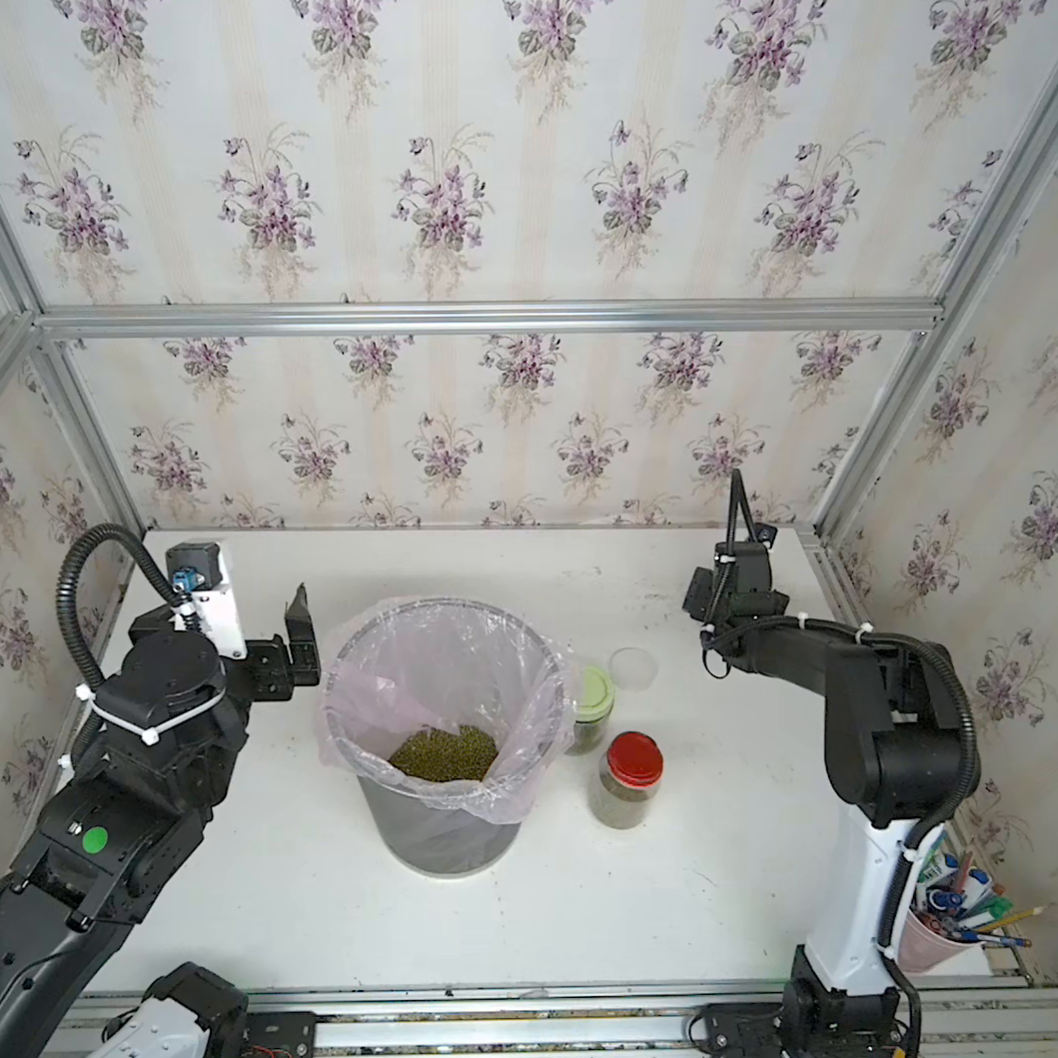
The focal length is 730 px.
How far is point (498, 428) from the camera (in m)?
1.138
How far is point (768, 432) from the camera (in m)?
1.153
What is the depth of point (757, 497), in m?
1.253
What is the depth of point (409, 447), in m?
1.158
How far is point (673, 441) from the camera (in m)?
1.167
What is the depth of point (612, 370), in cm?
107.3
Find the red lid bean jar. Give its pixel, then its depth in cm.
(633, 757), 82.6 cm
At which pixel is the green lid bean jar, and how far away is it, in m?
(598, 691), 0.913 m
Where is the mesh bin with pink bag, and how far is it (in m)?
(468, 732), 0.943 m
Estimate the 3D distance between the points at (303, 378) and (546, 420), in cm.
37.1
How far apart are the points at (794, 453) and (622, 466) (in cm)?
27.8
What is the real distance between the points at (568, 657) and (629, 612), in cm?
40.9
